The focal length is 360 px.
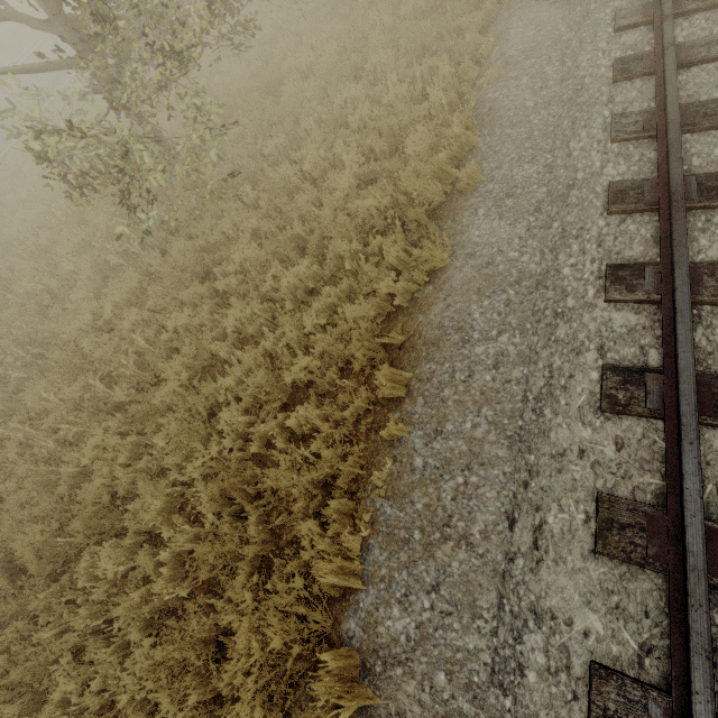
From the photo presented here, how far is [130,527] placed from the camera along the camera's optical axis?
15.1 ft

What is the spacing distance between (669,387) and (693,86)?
142 inches

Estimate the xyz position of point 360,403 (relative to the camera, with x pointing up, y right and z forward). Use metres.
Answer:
(-0.52, 0.02, 4.22)

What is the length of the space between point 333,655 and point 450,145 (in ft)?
19.9

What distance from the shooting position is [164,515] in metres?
4.54

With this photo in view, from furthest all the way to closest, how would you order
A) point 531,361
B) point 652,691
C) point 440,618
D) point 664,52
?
point 664,52 → point 531,361 → point 440,618 → point 652,691

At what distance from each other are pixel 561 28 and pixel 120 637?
996 centimetres

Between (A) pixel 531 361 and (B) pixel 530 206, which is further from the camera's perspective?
(B) pixel 530 206

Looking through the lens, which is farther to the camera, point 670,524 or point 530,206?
point 530,206

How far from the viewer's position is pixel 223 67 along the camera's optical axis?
10.1 metres

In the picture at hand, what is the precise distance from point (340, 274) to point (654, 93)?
4218mm

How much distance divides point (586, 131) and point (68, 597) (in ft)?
27.9

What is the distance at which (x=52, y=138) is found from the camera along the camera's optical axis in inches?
182

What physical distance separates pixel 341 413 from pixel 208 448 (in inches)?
74.2

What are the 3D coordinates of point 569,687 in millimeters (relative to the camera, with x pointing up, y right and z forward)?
(-2076, 1331, 2271)

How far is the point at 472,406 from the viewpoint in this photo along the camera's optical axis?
134 inches

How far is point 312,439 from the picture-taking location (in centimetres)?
450

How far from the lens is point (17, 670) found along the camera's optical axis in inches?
157

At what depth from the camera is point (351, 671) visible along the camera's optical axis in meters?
2.88

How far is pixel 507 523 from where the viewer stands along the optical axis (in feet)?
9.53

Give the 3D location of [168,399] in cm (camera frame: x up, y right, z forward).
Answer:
(-57, -265, 500)

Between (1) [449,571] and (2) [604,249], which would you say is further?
(2) [604,249]

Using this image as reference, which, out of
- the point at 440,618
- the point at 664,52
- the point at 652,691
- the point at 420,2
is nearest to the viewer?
the point at 652,691
